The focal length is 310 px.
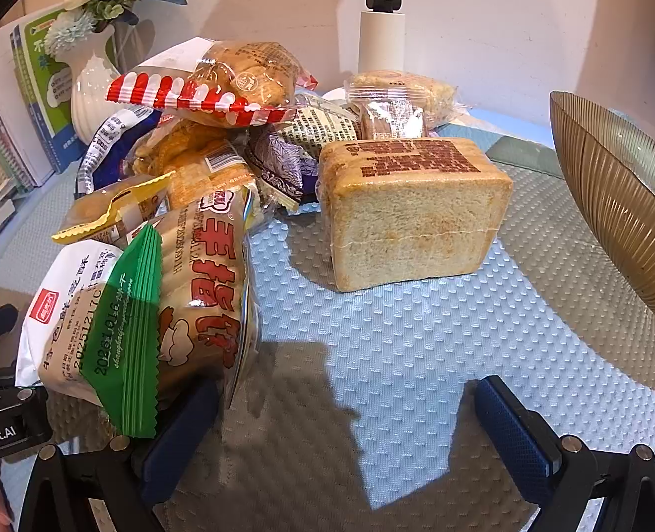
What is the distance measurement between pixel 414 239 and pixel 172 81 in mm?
141

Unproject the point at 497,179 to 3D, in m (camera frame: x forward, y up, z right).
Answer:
(0.102, 0.035, 0.065)

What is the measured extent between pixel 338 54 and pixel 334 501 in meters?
0.434

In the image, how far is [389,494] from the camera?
0.081 meters

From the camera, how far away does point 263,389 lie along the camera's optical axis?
109 millimetres

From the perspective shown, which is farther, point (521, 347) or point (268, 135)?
point (268, 135)

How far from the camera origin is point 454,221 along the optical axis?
114mm

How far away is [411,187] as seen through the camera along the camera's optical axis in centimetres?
10.1

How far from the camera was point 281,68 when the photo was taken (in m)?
0.143

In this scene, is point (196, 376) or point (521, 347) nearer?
point (196, 376)

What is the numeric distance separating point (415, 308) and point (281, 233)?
0.082 meters

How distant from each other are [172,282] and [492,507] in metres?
0.136

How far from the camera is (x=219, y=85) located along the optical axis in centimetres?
12.7

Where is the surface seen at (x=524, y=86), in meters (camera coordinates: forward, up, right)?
(0.289, 0.247, 0.254)

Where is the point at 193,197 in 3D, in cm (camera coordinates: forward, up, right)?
(13.6, 3.4, -6.6)

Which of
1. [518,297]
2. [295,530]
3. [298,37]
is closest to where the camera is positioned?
[295,530]

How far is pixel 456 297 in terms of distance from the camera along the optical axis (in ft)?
0.433

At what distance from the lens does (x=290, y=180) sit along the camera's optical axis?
0.494 feet

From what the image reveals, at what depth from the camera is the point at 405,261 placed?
12.7cm

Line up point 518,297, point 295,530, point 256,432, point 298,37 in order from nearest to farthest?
point 295,530 < point 256,432 < point 518,297 < point 298,37

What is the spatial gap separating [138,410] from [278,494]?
57 millimetres

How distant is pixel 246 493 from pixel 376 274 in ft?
0.339

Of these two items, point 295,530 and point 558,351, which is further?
point 558,351
